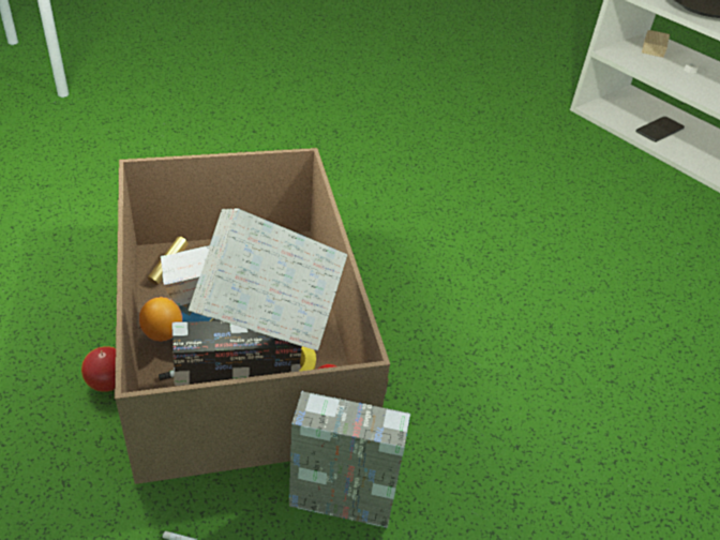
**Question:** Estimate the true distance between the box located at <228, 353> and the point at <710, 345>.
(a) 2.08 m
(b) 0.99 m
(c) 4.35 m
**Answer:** (b) 0.99 m

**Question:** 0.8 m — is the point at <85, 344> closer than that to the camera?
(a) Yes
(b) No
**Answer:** (b) No

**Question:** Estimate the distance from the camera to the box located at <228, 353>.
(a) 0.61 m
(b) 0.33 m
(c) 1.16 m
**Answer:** (c) 1.16 m

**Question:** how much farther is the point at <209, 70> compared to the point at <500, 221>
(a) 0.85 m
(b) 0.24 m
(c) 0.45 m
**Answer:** (c) 0.45 m

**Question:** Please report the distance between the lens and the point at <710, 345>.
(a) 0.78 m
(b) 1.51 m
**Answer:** (b) 1.51 m

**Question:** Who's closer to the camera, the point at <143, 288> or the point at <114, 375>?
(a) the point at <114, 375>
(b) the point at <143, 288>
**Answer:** (a) the point at <114, 375>

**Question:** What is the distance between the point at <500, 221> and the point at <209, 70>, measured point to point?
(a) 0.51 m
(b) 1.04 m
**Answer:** (b) 1.04 m

